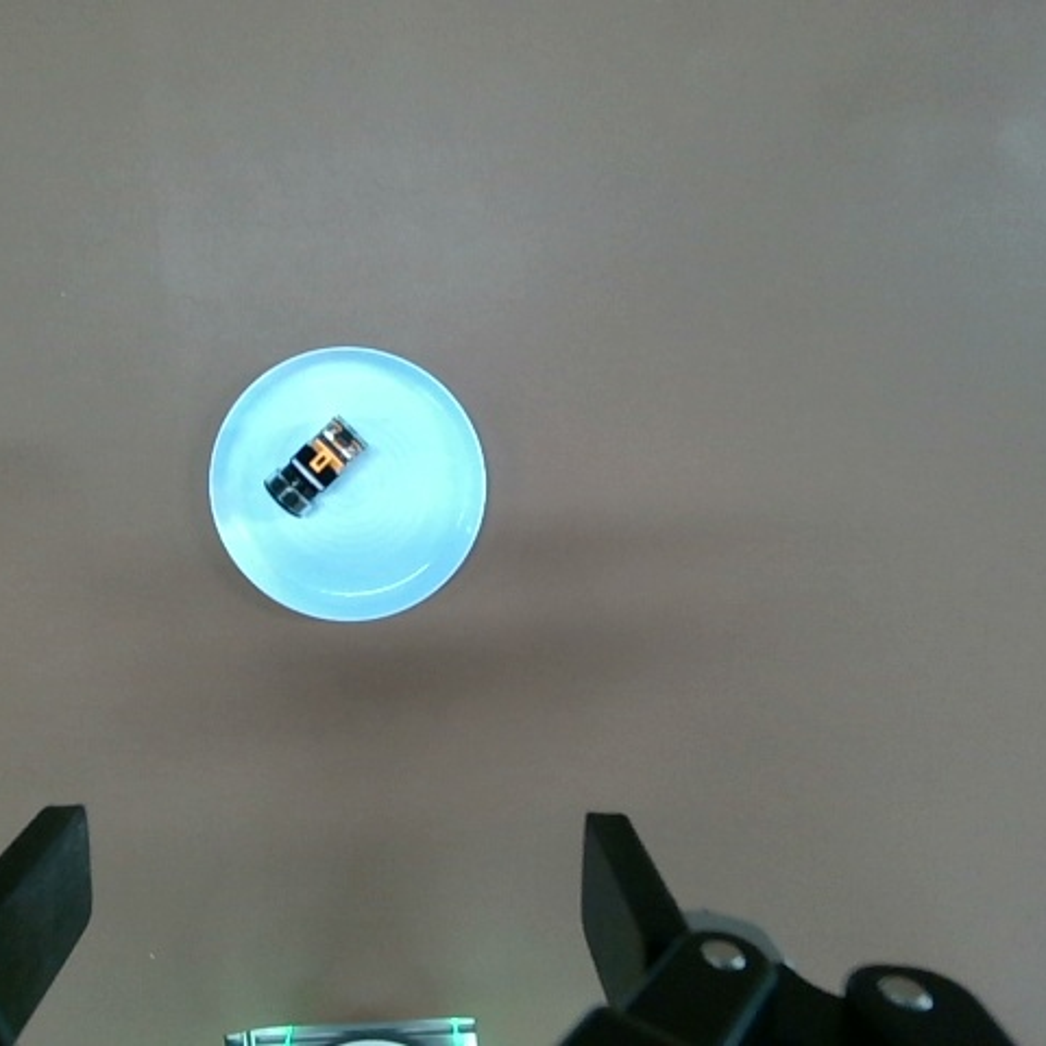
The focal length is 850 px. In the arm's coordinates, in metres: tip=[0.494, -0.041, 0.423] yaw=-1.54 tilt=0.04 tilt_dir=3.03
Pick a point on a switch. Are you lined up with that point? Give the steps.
Switch: pixel (317, 465)
Where the gripper would land: (381, 516)
Error right in the image ≈ -0.040 m
Error up in the image ≈ 0.039 m
Image right, in the arm's axes = (cos(yaw), sin(yaw)) = (cos(-1.54), sin(-1.54)) = (0.031, -1.000)
Image up, in the arm's axes = (-sin(yaw), cos(yaw)) = (1.000, 0.031)
Move = error right · image right + error up · image up = -0.040 · (0.031, -1.000) + 0.039 · (1.000, 0.031) = (0.038, 0.041) m
New position = tip + move = (0.494, -0.041) + (0.038, 0.041) = (0.532, 0.000) m
Length of the move = √(0.038² + 0.041²) = 0.056 m
Lined up (within 0.02 m)? 0.056 ≥ 0.02, so no
